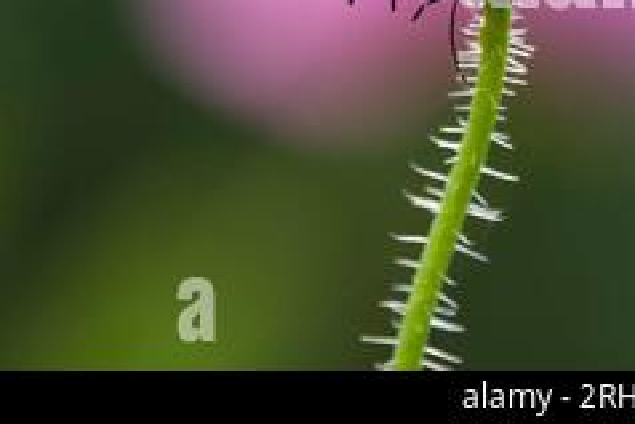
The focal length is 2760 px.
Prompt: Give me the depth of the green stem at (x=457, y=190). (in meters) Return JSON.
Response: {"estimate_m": 0.182}

